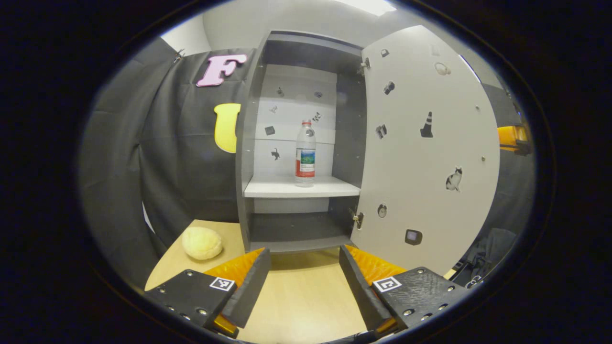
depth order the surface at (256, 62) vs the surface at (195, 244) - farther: the surface at (195, 244)
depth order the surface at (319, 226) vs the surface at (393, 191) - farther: the surface at (319, 226)
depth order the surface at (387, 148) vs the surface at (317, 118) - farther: the surface at (317, 118)
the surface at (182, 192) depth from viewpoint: 0.71 metres
